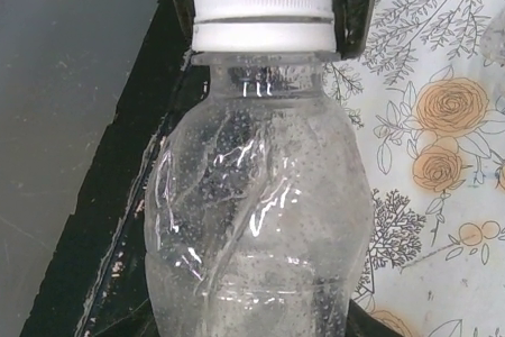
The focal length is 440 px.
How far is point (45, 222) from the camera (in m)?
0.357
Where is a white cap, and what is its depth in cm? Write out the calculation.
Pixel: (255, 5)
Opposite edges: (195, 6), (331, 6)
Apparent span = 331 − 195 = 136 px
Actual span ≈ 2.3 cm
Distance from the camera = focal length × actual span ÷ apparent span = 440 × 2.3 ÷ 136 = 7.4 cm
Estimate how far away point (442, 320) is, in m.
0.224
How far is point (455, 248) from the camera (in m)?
0.233
